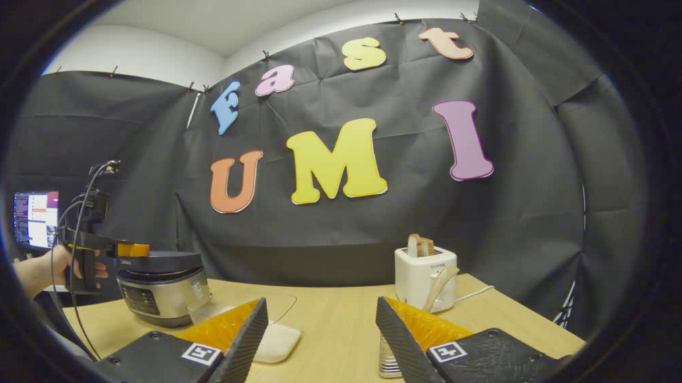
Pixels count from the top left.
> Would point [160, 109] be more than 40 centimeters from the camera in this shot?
Yep
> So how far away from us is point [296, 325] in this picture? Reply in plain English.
It's about 42.0 centimeters away.
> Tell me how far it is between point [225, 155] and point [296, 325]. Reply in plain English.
Just about 92.8 centimeters.
